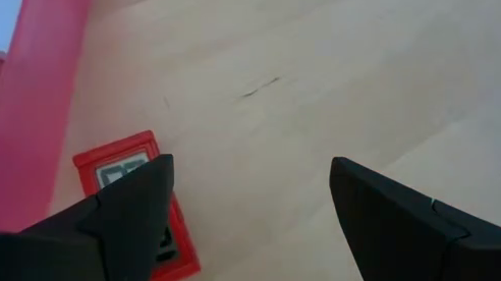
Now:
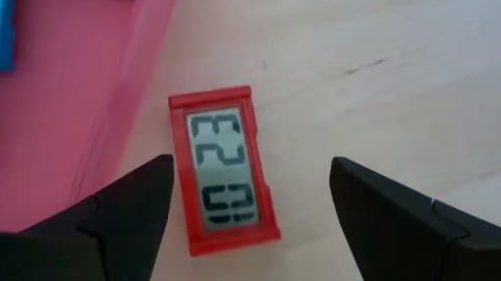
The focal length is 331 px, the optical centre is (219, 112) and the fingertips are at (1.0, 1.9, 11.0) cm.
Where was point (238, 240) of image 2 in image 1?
out of view
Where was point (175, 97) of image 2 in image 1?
[78, 156]
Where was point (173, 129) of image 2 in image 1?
[83, 186]
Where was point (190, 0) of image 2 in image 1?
[92, 53]
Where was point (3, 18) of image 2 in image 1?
out of view
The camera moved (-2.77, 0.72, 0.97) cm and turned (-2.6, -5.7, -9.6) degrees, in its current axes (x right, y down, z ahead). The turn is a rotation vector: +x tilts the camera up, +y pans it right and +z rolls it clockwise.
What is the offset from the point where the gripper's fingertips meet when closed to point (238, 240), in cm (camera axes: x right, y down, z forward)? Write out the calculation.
Same point in image 1: out of view, so can't triangulate
Depth ≈ 12.1 cm
Right of the camera = (x - centre x) · depth / focal length = (238 - 219) · 12.1 / 331 = 0.7 cm
Down from the camera = (y - centre y) · depth / focal length = (240 - 112) · 12.1 / 331 = 4.7 cm
From the fingertips = (right, down, depth) - fingertips = (0.7, 4.7, 12.1) - (1.0, 1.9, 11.0) = (-0.3, 2.8, 1.1) cm
Between the fingers? no
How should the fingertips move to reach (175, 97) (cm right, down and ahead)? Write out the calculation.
Same point in image 1: (78, 156)
Lens distortion: small
With the camera's turn undone = (78, 156) rotated by (2.6, 5.7, 9.6) degrees = (112, 119)
Shift in x = 112 - 175 = -63 px
Pixels from centre = 112 - 219 = -107 px
Depth = (focal length · move right - pixels from centre · move ahead) / shift = (331 · (-2.77) - (-107) · 0.97) / (-63) = (-916.87 - (-103.79)) / (-63) = -813.08 / (-63) = 12.9 cm
Right of the camera = (x - centre x) · depth / focal length = (175 - 219) · 12.9 / 331 = -1.7 cm
Down from the camera = (y - centre y) · depth / focal length = (97 - 112) · 12.9 / 331 = -0.6 cm
From the fingertips = (right, down, depth) - fingertips = (-1.7, -0.6, 12.9) - (1.0, 1.9, 11.0) = (-2.7, -2.5, 1.9) cm
Between the fingers? no
